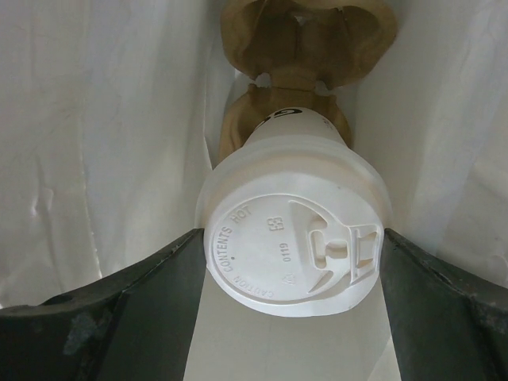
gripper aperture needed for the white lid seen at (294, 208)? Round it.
8 cm

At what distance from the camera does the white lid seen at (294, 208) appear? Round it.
13 cm

